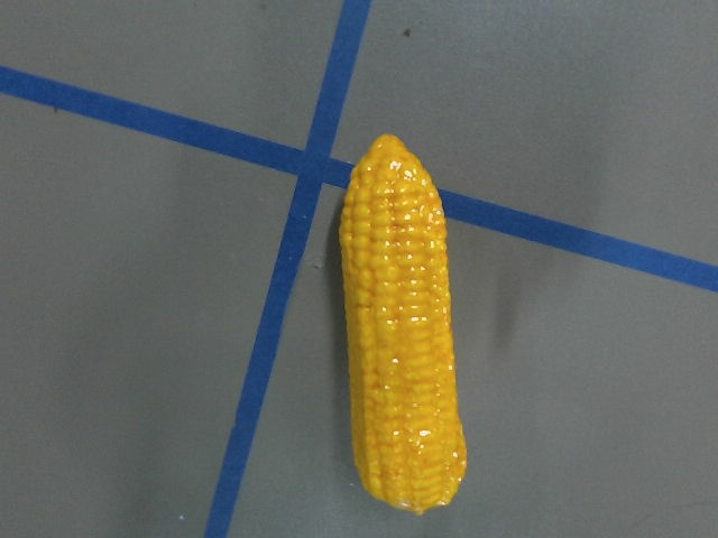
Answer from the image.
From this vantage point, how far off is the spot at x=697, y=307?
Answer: Around 207 millimetres
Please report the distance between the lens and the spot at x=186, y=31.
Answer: Around 192 millimetres
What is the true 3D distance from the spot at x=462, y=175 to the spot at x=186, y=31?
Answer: Around 116 millimetres
